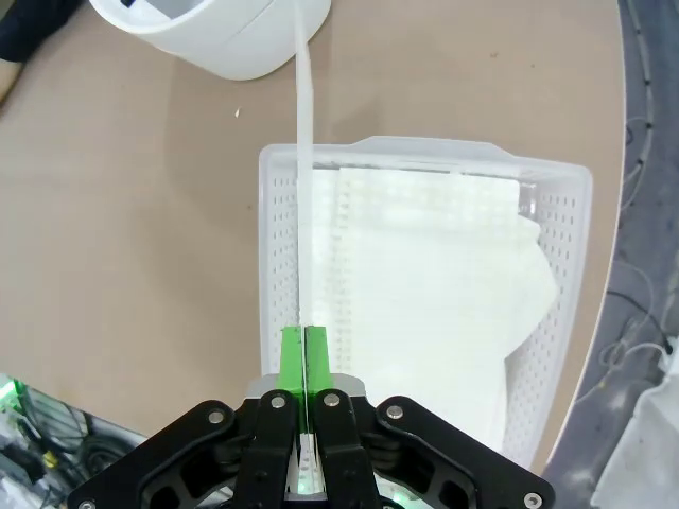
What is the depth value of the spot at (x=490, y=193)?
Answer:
I'd say 0.274 m.
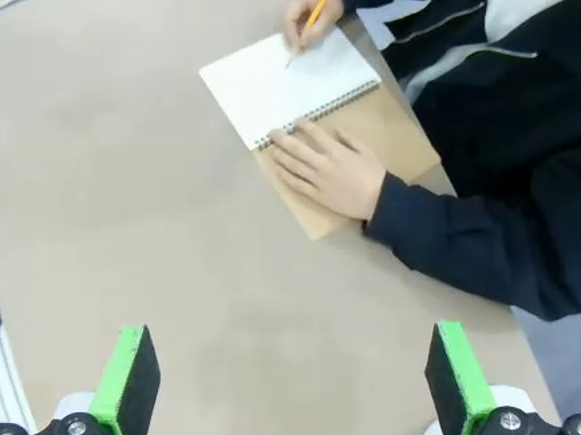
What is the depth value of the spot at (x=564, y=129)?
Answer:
I'd say 0.459 m.
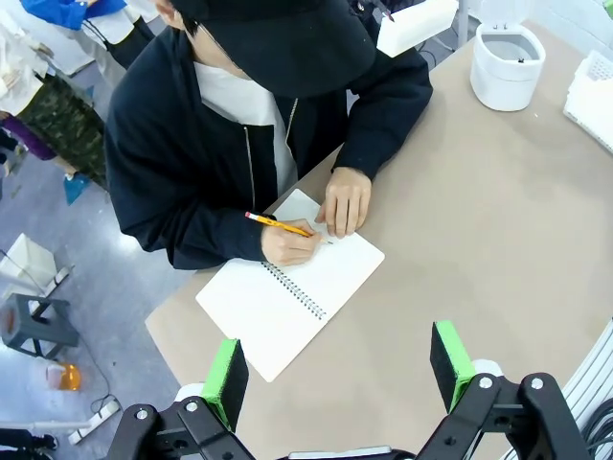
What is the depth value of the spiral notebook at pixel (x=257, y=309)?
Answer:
I'd say 0.572 m.
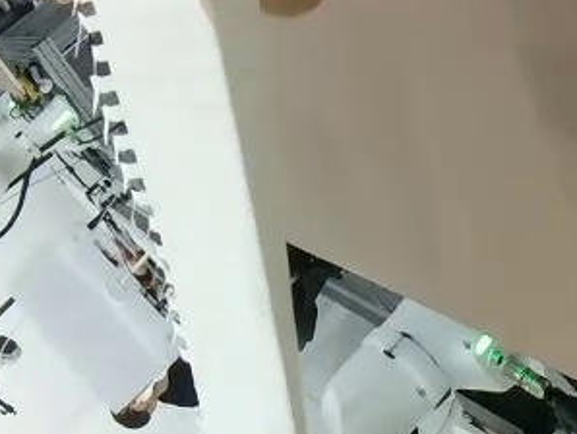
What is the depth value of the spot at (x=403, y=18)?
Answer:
I'd say 0.347 m.
